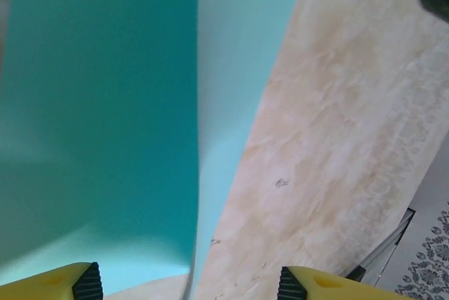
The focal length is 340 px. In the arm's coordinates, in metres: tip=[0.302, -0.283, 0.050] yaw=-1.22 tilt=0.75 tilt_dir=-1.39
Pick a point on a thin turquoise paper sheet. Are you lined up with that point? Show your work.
Thin turquoise paper sheet: pixel (106, 175)
Spot straight below the gripper: (120, 216)
Offset right in the image ≈ -0.003 m
Offset up in the image ≈ 0.018 m
Image right, in the arm's axes = (cos(yaw), sin(yaw)) = (cos(-1.22), sin(-1.22)) = (0.344, -0.939)
Image up, in the arm's axes = (-sin(yaw), cos(yaw)) = (0.939, 0.344)
Move = offset right · image right + offset up · image up = -0.003 · (0.344, -0.939) + 0.018 · (0.939, 0.344) = (0.016, 0.009) m
New position = tip + move = (0.302, -0.283) + (0.016, 0.009) = (0.318, -0.274) m
Distance to move = √(0.016² + 0.009²) = 0.018 m
Lined up (within 0.02 m)? 0.018 < 0.02, so yes
